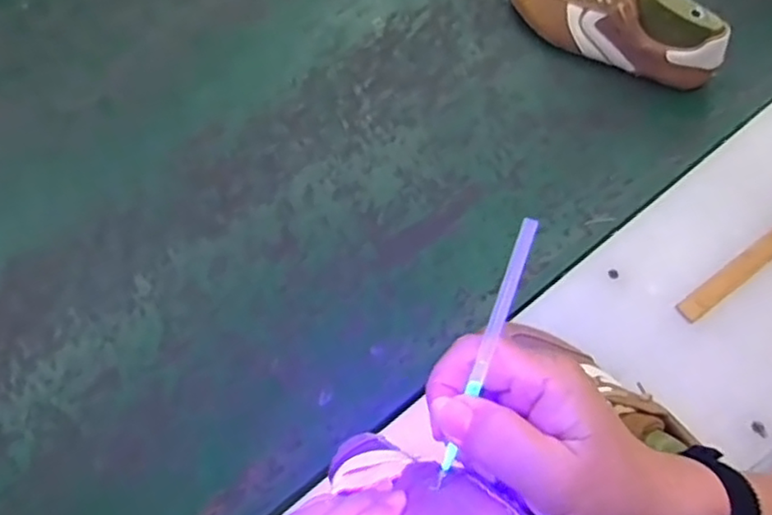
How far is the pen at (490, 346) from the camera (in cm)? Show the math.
Edges: (533, 219), (441, 481)
Real size across the line of sight: about 11.8 cm
Apparent size = sqrt((533 - 441)^2 + (481 - 219)^2) = 278 px
Focal length: about 660 px
Distance from the camera = focal length * real size / apparent size = 660 * 11.8 / 278 = 28.0 cm
